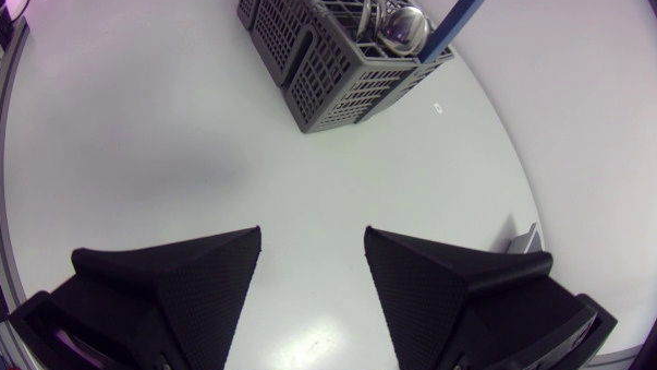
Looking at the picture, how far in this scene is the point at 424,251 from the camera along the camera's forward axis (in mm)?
68

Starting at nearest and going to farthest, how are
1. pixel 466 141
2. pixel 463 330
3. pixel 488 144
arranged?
pixel 463 330, pixel 466 141, pixel 488 144

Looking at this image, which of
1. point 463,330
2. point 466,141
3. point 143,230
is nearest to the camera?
point 463,330

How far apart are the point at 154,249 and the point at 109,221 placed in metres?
0.158

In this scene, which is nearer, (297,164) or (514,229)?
(297,164)

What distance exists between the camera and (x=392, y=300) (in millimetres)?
84

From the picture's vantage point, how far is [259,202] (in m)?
0.212

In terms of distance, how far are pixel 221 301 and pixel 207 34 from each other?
0.959 feet

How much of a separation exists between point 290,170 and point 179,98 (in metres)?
0.135

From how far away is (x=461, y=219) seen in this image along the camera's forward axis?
12.57 inches

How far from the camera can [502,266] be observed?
0.047 meters

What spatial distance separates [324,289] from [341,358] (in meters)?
0.078

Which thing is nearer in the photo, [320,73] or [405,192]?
[320,73]

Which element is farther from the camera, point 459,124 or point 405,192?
point 459,124

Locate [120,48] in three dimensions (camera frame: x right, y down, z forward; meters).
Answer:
(-0.243, -0.156, 0.178)

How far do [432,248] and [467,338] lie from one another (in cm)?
3.4

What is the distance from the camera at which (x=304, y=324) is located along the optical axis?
0.197 meters

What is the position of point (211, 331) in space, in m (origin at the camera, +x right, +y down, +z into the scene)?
(-0.040, 0.052, 0.069)

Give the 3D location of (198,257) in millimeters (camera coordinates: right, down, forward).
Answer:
(-36, 21, 61)

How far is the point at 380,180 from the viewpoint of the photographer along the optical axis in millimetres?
273

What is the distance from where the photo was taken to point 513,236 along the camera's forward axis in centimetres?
38.7

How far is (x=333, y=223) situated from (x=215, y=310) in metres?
0.170

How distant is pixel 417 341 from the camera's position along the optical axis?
2.60 inches
